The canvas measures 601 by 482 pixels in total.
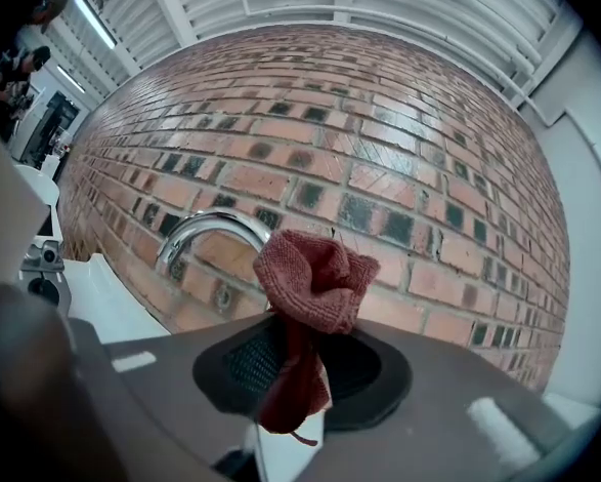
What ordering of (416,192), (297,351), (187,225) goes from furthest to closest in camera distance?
(416,192) > (187,225) > (297,351)

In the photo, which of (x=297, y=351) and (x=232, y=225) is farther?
(x=232, y=225)

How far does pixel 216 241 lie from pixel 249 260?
0.063 metres

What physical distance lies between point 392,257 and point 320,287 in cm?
15.7

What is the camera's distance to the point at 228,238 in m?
0.220

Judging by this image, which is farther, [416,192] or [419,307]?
[416,192]

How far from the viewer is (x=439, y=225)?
0.646 ft

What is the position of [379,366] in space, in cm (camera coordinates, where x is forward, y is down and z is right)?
(4.7, 4.9, 3.0)

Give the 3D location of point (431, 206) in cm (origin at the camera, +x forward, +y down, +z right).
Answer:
(20.3, -5.5, 21.3)

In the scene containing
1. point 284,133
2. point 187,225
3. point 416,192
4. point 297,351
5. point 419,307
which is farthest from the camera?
point 284,133

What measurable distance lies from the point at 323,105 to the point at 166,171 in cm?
36.6

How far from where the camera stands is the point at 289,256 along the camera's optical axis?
8.9 centimetres

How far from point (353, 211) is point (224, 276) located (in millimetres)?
208

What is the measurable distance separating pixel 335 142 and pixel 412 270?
0.240 metres

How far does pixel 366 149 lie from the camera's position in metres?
0.231

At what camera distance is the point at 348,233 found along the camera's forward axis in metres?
0.207

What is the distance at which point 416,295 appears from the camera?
0.600ft

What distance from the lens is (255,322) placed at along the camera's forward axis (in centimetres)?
8.2

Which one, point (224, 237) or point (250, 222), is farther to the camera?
point (224, 237)

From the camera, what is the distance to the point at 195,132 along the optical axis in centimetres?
27.7

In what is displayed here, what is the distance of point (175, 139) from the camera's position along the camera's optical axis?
0.281 metres

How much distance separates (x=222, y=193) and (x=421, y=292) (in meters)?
0.343

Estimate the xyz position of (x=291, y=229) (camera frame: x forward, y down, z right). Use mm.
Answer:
(214, -16, -13)
